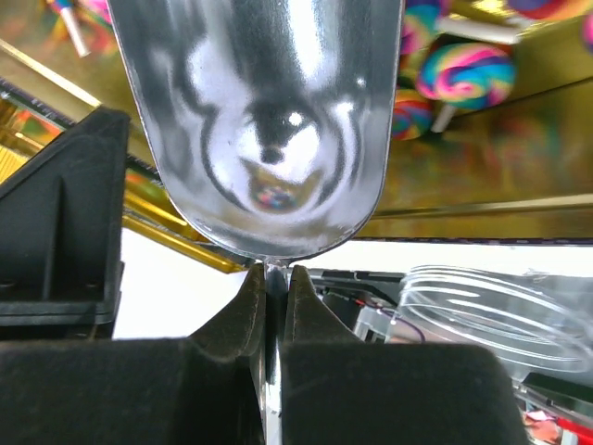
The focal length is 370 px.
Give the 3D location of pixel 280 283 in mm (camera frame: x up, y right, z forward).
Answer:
(-19, -6, 118)

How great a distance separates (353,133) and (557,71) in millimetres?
64

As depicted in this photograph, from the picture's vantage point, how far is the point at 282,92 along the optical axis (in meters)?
0.09

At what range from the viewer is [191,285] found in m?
0.75

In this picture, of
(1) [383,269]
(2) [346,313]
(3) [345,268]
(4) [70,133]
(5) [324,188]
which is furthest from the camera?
(2) [346,313]

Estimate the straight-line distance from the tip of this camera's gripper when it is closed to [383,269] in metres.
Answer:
0.25

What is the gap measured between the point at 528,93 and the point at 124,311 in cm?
73.1

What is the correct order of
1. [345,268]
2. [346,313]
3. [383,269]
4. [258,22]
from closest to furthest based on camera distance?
[258,22]
[383,269]
[345,268]
[346,313]

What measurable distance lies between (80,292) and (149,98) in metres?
0.10

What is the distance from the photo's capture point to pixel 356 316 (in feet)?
1.87

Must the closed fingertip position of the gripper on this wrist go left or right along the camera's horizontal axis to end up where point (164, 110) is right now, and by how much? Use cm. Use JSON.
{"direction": "left", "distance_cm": 2.8}

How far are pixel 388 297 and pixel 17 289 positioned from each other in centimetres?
42.2

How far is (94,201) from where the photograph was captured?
5.84 inches

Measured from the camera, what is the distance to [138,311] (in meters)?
0.70

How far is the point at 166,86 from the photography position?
88 mm

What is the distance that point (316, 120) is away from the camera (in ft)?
0.31

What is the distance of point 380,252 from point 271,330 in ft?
0.82

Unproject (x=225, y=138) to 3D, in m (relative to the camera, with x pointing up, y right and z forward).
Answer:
(0.023, -0.019, 0.096)

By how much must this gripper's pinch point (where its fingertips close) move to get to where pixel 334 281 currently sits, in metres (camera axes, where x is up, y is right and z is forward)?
(-0.063, 0.057, 0.381)

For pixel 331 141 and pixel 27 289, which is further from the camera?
pixel 27 289

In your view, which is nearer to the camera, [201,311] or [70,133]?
[70,133]

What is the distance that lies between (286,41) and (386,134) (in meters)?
0.03

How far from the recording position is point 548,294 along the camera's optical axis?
0.854 feet

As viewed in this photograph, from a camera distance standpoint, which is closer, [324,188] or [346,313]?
[324,188]

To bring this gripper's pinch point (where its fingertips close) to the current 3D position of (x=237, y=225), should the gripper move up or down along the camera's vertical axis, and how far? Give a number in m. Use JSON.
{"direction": "up", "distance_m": 0.019}

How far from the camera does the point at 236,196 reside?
10.2cm

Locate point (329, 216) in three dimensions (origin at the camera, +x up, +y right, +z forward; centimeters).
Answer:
(0.2, 0.9, 10.4)
